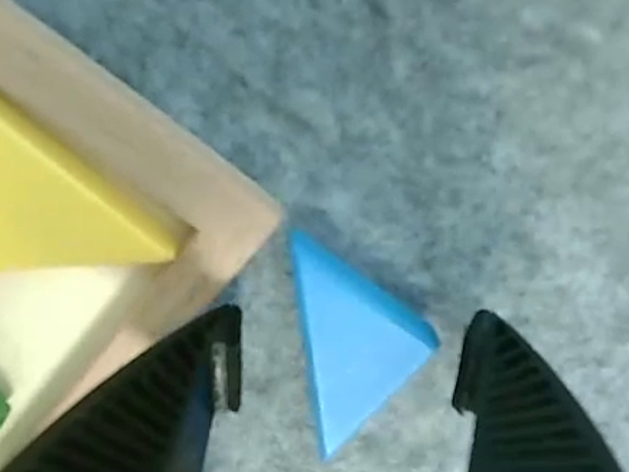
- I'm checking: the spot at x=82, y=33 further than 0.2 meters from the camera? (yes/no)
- No
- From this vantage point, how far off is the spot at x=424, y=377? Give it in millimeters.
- 132 millimeters
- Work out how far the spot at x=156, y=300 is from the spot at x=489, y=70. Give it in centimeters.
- 6.9 centimeters
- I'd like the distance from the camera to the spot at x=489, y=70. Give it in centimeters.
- 11.0 centimeters
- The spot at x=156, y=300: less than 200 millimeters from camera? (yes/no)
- Yes
